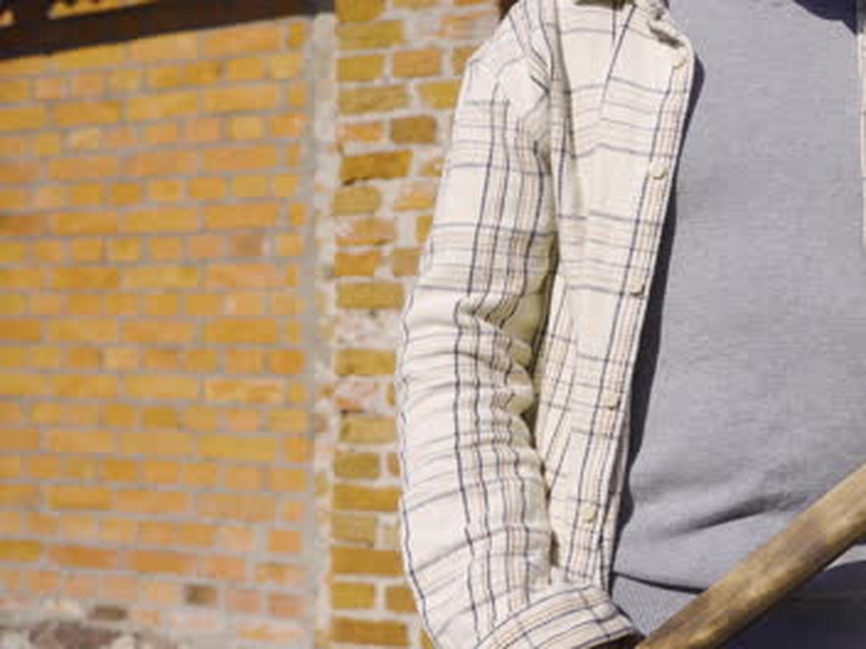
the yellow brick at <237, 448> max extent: 22.9 centimeters
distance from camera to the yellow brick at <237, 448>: 485.5 centimeters
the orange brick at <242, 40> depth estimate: 485.8 centimeters
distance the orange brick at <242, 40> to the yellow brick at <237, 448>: 122.5 centimeters
